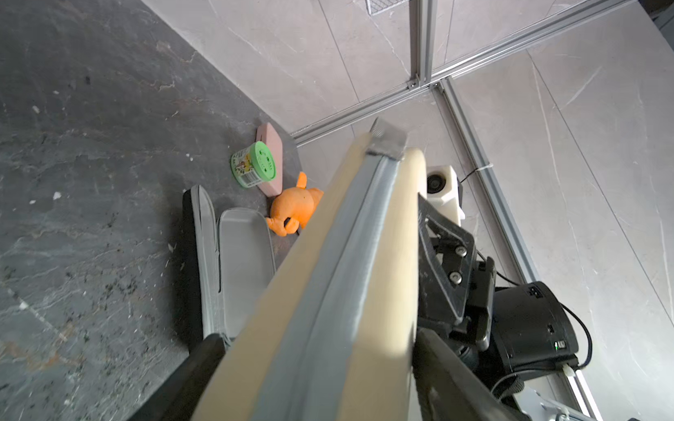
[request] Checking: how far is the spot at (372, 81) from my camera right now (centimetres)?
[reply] Around 74.1 cm.
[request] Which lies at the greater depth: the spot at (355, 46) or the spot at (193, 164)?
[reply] The spot at (355, 46).
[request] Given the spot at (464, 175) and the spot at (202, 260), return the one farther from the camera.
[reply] The spot at (464, 175).
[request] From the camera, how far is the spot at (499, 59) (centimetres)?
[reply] Around 76.5 cm.
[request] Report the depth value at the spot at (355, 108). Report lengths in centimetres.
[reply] Around 83.5 cm.
